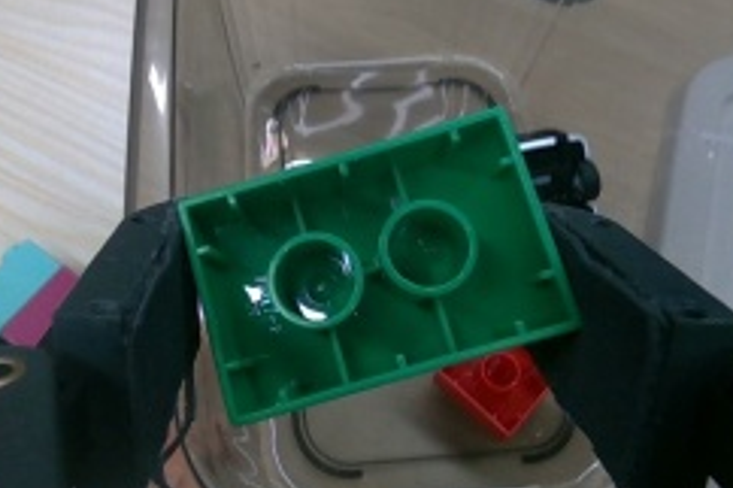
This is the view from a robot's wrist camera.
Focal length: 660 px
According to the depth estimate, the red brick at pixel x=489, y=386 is 0.225 metres from the camera.
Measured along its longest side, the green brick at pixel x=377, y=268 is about 0.045 metres.
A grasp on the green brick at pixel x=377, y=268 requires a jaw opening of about 0.029 metres.
